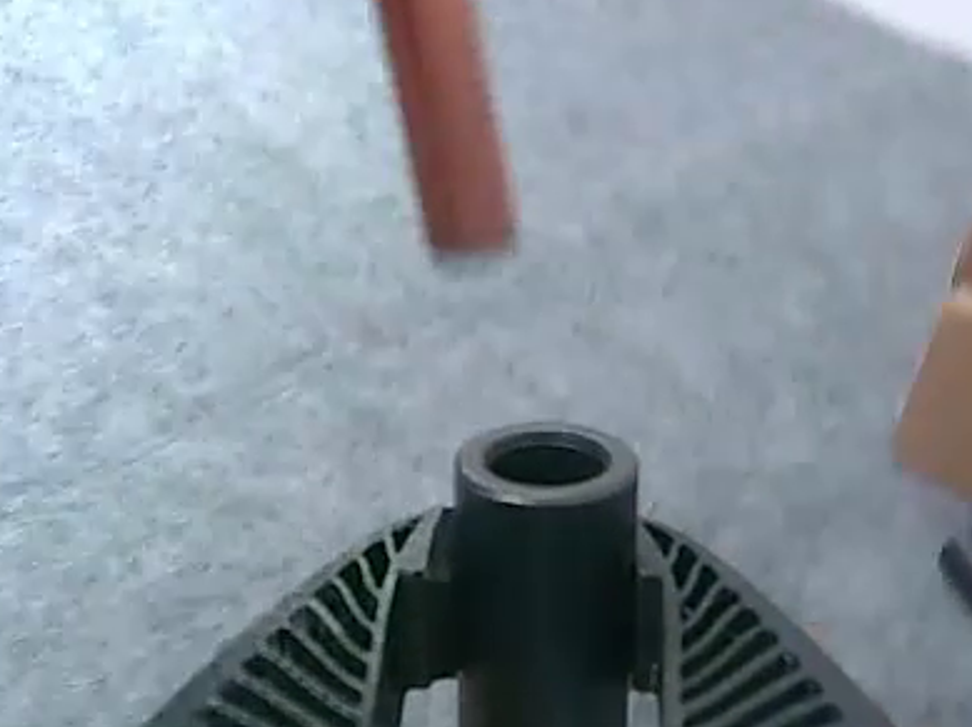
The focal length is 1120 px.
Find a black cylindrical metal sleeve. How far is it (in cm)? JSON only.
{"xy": [545, 493], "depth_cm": 11.8}
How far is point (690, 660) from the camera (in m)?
0.105
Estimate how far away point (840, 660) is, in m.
0.304
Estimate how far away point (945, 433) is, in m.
0.338
